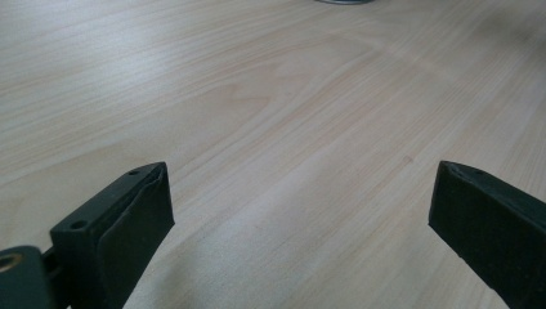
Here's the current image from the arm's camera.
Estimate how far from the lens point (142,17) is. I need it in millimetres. 211mm.
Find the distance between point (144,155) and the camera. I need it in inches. 5.7in.
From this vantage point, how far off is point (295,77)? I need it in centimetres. 19.6cm.
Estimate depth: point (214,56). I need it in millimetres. 198mm.
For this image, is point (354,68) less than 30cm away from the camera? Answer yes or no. Yes.
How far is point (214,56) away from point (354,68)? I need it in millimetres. 105mm.
